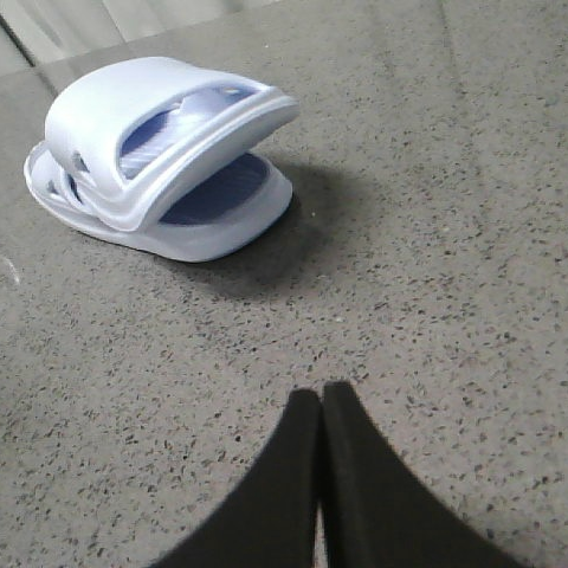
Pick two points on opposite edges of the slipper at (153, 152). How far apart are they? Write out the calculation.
Real span ≈ 13.0 cm
Edge pixels: (45, 123), (292, 190)
Span in the image = √((292 - 45)² + (190 - 123)²) = 256 px
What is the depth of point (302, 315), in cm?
25.6
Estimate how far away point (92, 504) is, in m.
0.224
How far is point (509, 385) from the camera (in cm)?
19.3
